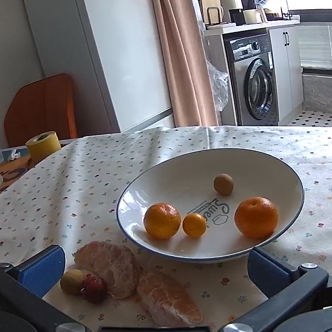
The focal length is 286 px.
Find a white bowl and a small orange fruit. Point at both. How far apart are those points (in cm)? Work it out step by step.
White bowl: pixel (288, 172), depth ~ 30.6 cm
Small orange fruit: pixel (194, 225), depth ~ 28.7 cm
Gap across the image ~ 12.7 cm
Depth gap = 30.6 - 28.7 = 1.9 cm
Total distance = sqrt(gap across the image**2 + depth gap**2) = sqrt(12.7**2 + 1.9**2) = 12.8 cm
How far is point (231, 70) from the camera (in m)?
1.59
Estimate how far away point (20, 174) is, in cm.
60.8
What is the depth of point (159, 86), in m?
1.27
